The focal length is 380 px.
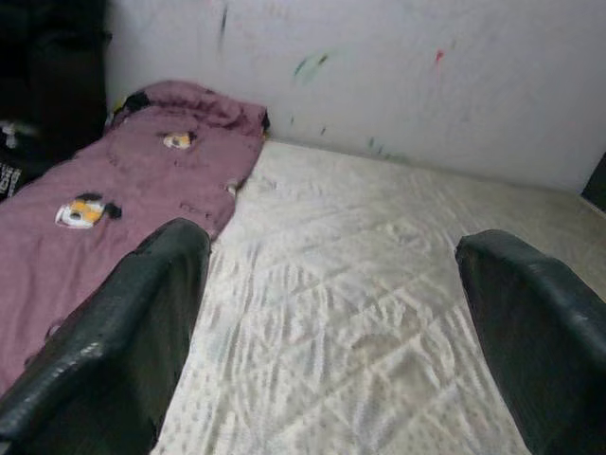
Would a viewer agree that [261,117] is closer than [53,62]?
No

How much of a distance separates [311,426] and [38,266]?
48.0cm

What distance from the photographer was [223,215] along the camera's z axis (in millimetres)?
846

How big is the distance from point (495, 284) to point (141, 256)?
75 mm

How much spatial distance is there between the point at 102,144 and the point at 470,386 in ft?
3.290

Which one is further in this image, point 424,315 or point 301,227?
point 301,227

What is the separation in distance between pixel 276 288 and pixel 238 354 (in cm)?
16.1

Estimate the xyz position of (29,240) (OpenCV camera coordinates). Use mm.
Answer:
(-464, 28, 654)

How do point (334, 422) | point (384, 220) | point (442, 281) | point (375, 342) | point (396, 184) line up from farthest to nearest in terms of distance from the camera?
point (396, 184), point (384, 220), point (442, 281), point (375, 342), point (334, 422)

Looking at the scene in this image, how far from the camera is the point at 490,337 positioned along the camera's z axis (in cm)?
8.7

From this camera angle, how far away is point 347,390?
0.528 metres

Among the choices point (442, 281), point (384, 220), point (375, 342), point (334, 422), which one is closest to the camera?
point (334, 422)

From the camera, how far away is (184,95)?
1.252 m

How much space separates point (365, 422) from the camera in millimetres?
490

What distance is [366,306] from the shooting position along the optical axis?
0.684m

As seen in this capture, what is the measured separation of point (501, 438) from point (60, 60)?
128.0 cm

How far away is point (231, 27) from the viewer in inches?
48.27

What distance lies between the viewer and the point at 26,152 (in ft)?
3.533

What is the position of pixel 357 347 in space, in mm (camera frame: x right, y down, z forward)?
(86, 192, 598)

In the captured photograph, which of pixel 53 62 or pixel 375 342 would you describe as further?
pixel 53 62

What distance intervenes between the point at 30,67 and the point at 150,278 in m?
1.163

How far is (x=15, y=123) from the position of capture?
103.3 centimetres

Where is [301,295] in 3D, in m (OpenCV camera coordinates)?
(-0.002, 0.127, 0.682)
